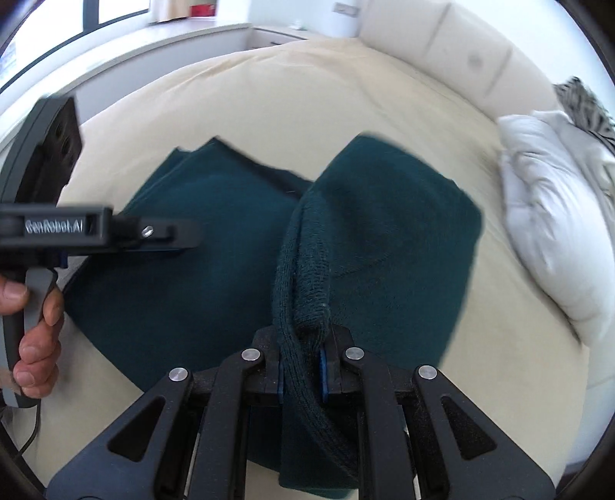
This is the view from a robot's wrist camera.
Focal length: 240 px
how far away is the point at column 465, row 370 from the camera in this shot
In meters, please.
0.154 meters.
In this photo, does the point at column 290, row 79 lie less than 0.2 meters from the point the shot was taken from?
no
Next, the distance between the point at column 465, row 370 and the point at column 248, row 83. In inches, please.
About 17.3 inches apart.
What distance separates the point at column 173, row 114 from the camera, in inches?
The camera is 8.7 inches from the point at column 173, row 114.
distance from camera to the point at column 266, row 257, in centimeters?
Its depth is about 15.7 centimeters.
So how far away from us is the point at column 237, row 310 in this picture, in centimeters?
The point at column 237, row 310 sits about 14.2 centimeters away.
